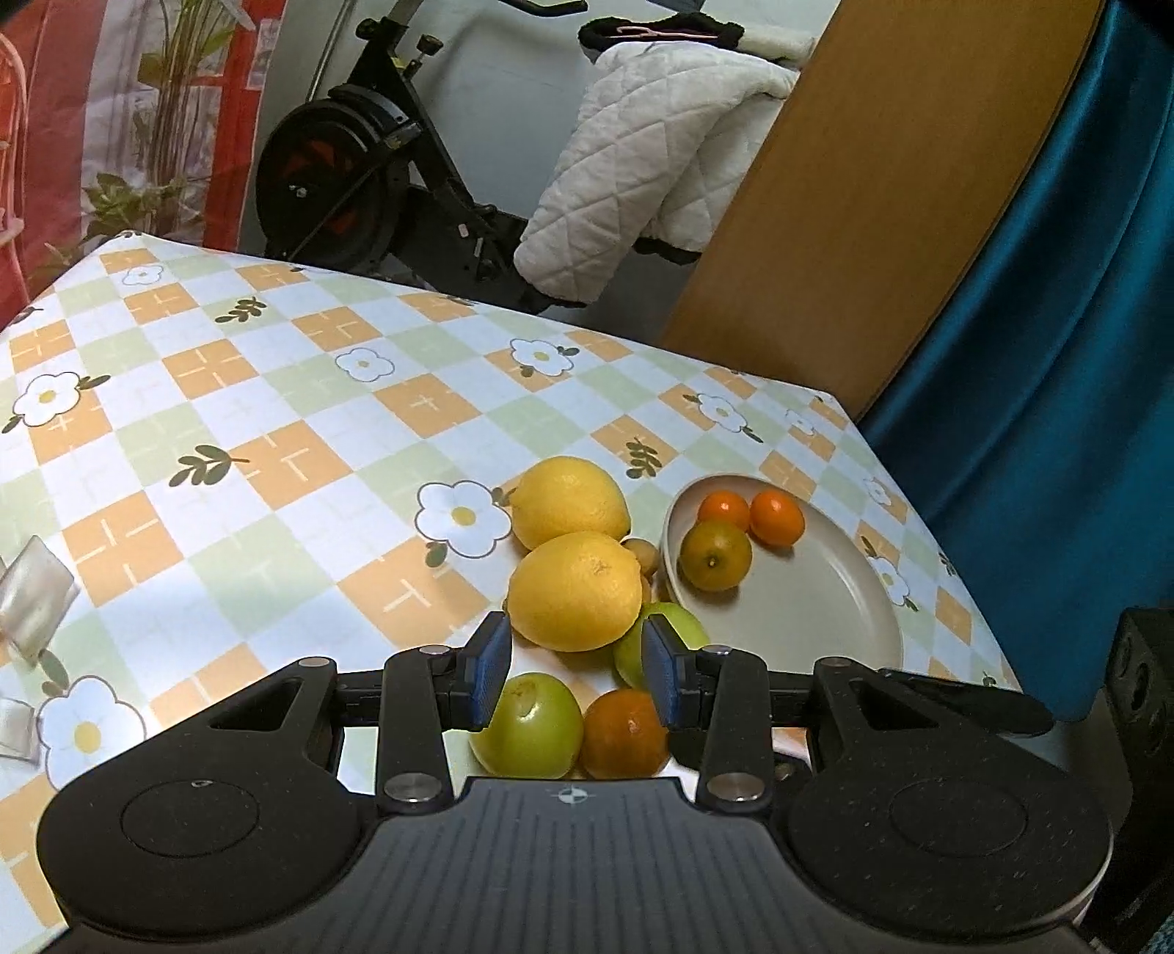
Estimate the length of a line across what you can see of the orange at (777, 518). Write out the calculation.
Real span ≈ 4.0 cm
Endpoints: (777, 489), (777, 546)
Span in the image = 546 - 489 = 57 px
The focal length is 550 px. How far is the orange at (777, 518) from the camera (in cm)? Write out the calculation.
Distance from the camera = focal length · real span / span in the image = 550 · 4.0 / 57 = 38.6 cm
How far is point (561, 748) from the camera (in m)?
0.19
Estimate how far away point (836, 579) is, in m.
0.38
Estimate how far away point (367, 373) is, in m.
0.36
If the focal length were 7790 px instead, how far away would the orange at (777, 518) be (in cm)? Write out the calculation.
Distance from the camera = focal length · real span / span in the image = 7790 · 4.0 / 57 = 546.7 cm
